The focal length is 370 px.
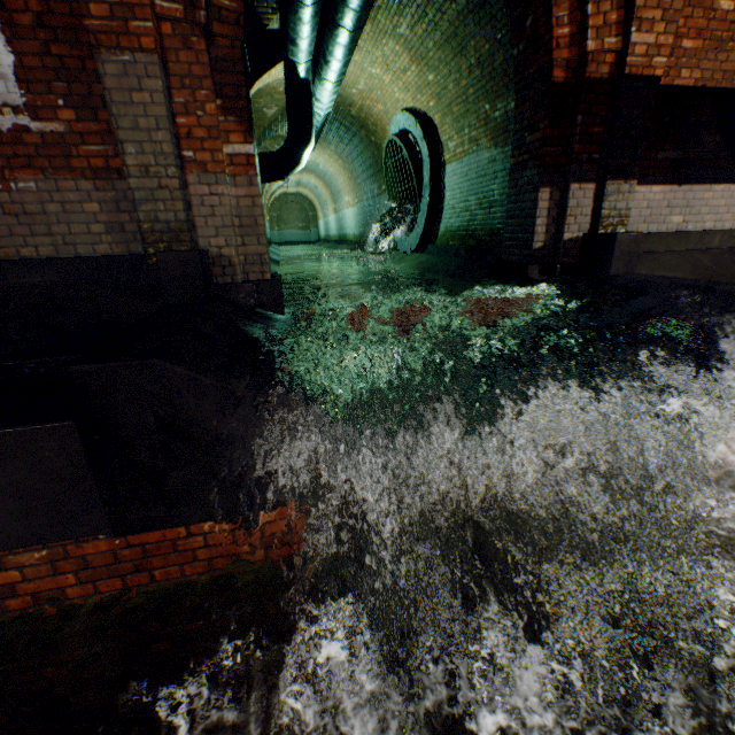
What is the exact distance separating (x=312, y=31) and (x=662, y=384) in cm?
754

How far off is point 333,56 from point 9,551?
7.87m

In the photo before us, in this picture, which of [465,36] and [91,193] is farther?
[465,36]

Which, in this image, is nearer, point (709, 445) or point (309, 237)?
point (709, 445)

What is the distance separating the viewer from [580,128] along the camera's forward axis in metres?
4.07

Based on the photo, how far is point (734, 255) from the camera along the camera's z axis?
4.80 meters

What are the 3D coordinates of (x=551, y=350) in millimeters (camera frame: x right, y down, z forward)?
(1656, -150, 3301)

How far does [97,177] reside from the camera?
3.35 meters

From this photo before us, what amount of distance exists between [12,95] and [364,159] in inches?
495

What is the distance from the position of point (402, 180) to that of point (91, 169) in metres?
7.84

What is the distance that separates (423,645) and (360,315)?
363 centimetres

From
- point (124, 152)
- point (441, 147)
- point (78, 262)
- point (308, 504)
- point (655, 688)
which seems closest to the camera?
point (308, 504)

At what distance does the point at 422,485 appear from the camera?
2.73m

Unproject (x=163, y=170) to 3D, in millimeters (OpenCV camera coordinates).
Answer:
(-1825, -1764, 3291)

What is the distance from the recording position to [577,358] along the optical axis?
302 centimetres

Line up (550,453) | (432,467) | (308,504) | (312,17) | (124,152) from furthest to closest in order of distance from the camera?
(312,17)
(124,152)
(550,453)
(432,467)
(308,504)

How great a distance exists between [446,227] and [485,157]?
1973mm

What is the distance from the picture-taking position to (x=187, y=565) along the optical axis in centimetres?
228

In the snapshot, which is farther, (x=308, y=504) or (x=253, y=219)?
(x=253, y=219)

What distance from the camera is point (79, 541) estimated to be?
2072 millimetres

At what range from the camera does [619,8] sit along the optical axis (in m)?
3.72

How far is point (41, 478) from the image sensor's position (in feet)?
6.06

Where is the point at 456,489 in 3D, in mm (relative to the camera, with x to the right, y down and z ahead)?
(682, 937, 2814)
